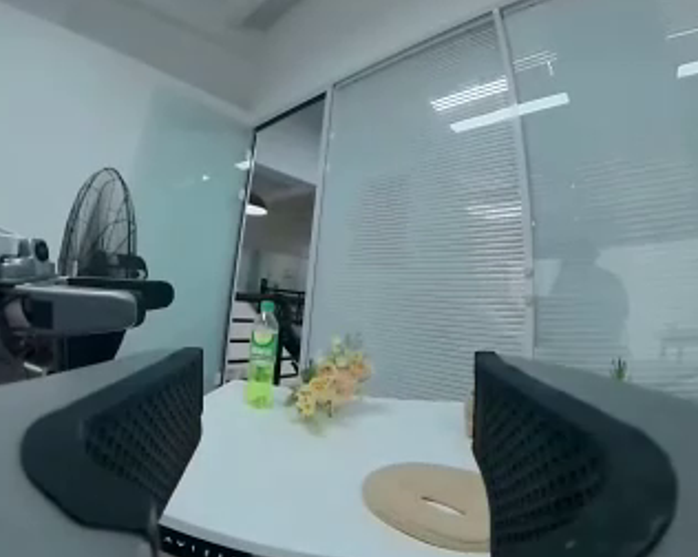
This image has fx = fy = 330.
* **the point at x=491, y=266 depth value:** 120 cm
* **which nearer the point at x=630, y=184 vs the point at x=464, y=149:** The point at x=630, y=184
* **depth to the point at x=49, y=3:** 120 cm
